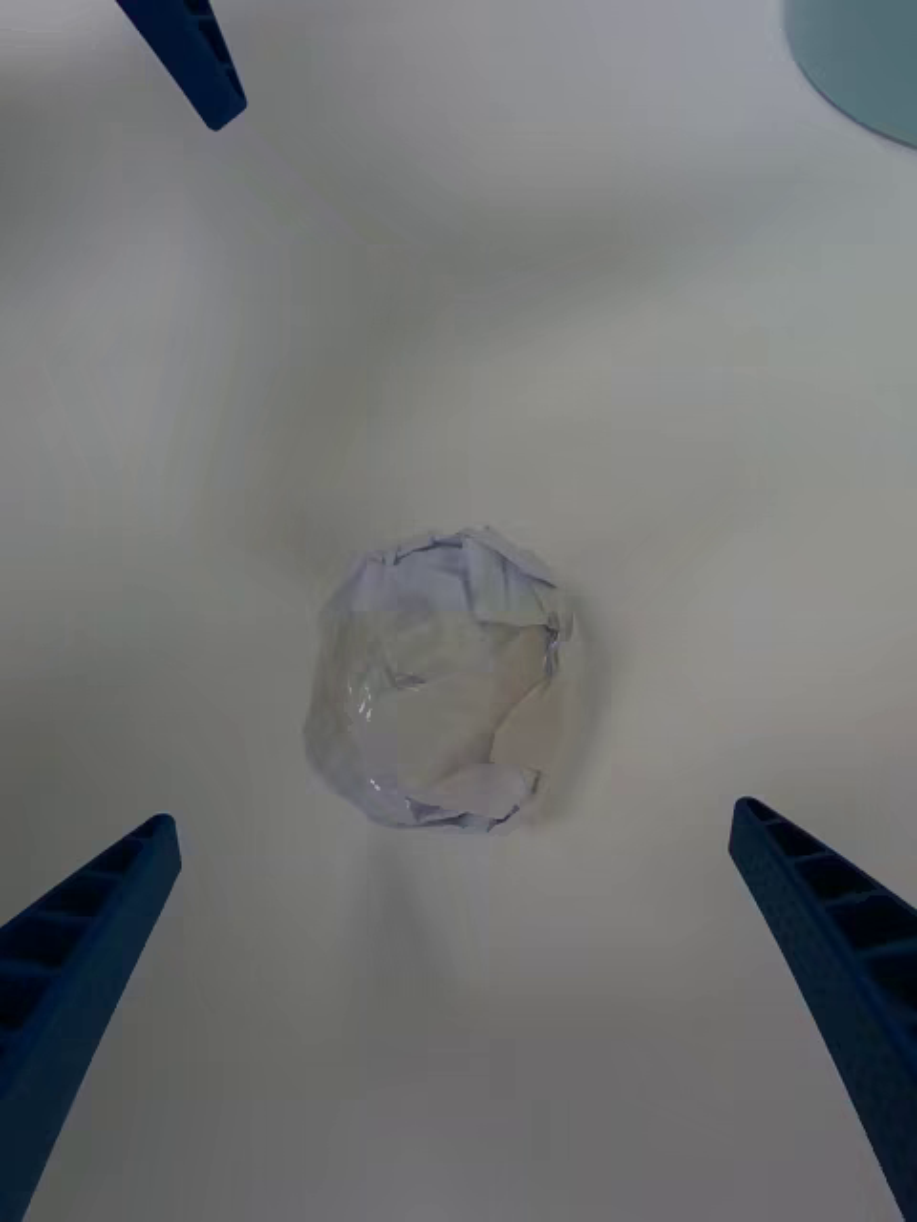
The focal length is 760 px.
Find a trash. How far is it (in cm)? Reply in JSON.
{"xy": [430, 680], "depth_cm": 17.0}
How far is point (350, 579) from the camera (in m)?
0.193
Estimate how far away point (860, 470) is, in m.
0.246
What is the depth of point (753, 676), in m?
0.230
